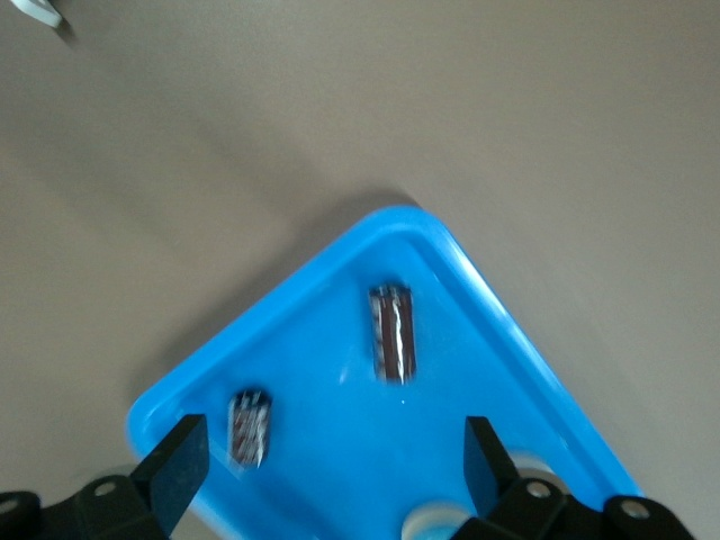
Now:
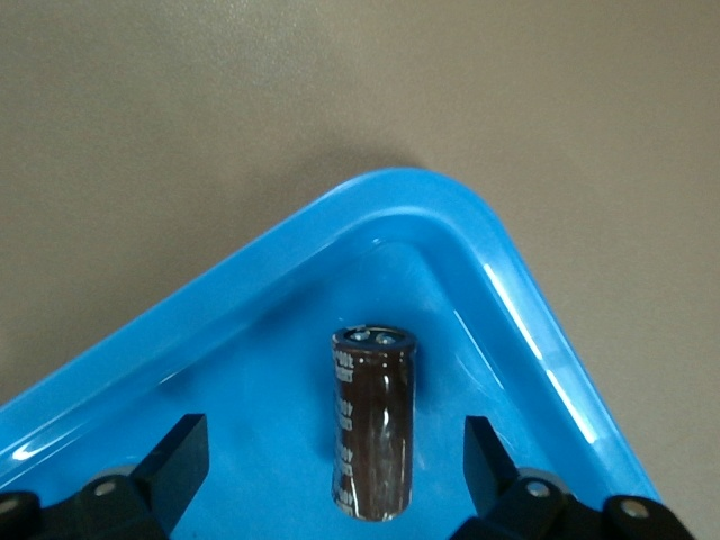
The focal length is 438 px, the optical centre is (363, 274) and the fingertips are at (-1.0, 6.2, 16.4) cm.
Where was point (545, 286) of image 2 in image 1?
[476, 260]
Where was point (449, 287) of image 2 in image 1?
[428, 262]
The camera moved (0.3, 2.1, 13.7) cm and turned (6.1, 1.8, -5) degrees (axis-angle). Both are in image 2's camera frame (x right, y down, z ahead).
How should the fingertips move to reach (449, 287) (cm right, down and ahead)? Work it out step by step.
In image 1: (428, 262)
Lens distortion: small
With the camera's turn undone = (428, 262) rotated by (-6.1, -1.8, 5) degrees = (413, 314)
Parallax in x = 413 - 449 = -36 px
Pixels from centre = 413 - 363 = 50 px
Depth = (focal length * move right - pixels from centre * move ahead) / parallax = (438 * 0.3 - 50 * 13.7) / (-36) = (131.4 - 685) / (-36) = -553.6 / (-36) = 15.4 cm
Right of the camera = (x - centre x) * depth / focal length = (449 - 363) * 15.4 / 438 = 3.0 cm
Down from the camera = (y - centre y) * depth / focal length = (287 - 274) * 15.4 / 438 = 0.5 cm
From the fingertips = (right, down, depth) - fingertips = (3.0, 0.5, 15.4) - (-1.0, 6.2, 16.4) = (4.0, -5.7, -1.0) cm
If I closed now, would that point be between the fingertips? no
